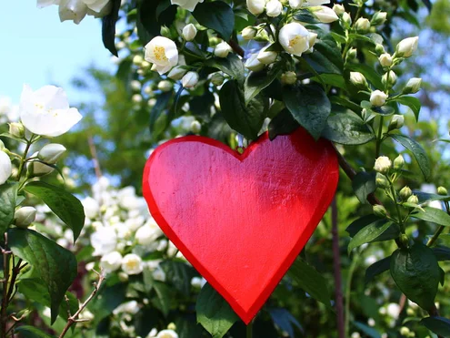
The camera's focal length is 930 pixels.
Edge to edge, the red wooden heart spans 4 in.
